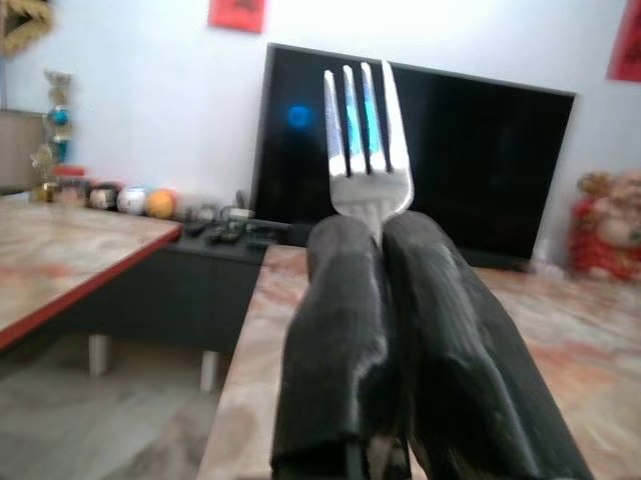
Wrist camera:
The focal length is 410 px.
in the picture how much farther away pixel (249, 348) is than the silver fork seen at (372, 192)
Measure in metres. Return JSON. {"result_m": 0.313}
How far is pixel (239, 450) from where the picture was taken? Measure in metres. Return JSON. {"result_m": 0.292}
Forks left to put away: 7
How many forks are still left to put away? 7 forks
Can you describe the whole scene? A black two-fingered gripper holds a silver fork with its tines pointing up, above a marble-patterned surface. Behind it are a large switched-off screen, a dark low cabinet with small items on top, and a pale wall with red decorations. Another marble-patterned tabletop with a red edge is on the left, and a red and tan figure sits on the right.
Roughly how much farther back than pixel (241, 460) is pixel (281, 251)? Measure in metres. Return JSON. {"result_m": 0.530}
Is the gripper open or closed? The gripper is closed on a fork.
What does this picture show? A black gripper holds a metal fork upright in a room with marble-patterned tabletops and a large dark screen.
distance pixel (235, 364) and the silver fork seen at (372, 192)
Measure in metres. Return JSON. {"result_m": 0.328}
